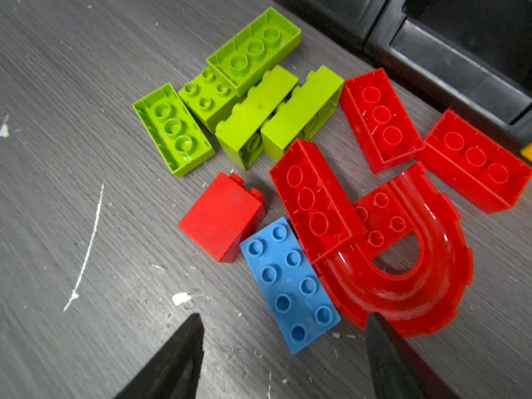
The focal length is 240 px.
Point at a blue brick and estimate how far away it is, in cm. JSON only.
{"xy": [295, 295], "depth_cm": 13.4}
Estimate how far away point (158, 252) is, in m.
0.160
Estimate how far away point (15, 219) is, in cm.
16.7
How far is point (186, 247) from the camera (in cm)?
16.1
